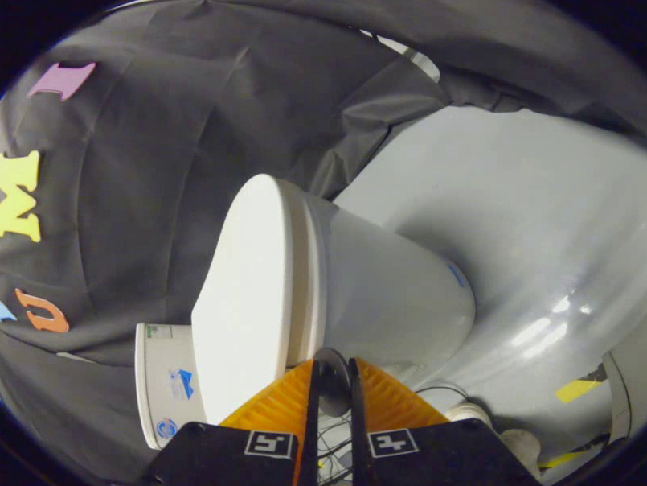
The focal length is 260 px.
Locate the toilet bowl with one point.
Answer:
(393, 294)

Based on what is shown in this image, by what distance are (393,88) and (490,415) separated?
1.019m

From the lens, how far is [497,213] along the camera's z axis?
1.451 feet

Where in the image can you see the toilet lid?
(246, 302)

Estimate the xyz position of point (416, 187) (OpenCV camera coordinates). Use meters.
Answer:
(0.256, -0.179, 0.672)

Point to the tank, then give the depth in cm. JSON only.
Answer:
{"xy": [161, 384], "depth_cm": 39.0}

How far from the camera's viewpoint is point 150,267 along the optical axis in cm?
93.8

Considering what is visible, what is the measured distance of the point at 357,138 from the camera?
888mm

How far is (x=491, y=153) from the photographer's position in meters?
0.475

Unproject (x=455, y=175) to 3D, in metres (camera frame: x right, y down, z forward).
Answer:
(0.322, -0.197, 0.562)

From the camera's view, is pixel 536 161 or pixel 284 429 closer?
pixel 284 429

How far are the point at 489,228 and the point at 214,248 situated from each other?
1.009 meters

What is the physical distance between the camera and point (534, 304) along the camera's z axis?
32.7 centimetres

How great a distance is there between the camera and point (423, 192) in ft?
2.116

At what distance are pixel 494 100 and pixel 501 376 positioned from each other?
0.707 metres

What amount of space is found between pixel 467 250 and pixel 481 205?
0.392 ft

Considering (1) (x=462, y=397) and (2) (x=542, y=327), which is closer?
(2) (x=542, y=327)

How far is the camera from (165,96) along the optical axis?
601 millimetres

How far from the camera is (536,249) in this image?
1.153ft

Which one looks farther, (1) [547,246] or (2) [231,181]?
(2) [231,181]
